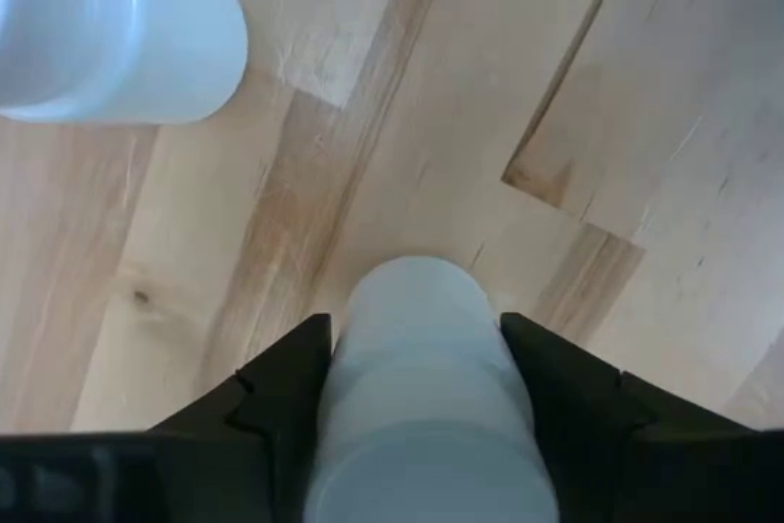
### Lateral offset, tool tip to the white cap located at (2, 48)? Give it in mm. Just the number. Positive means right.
-55

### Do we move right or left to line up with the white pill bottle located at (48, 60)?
left

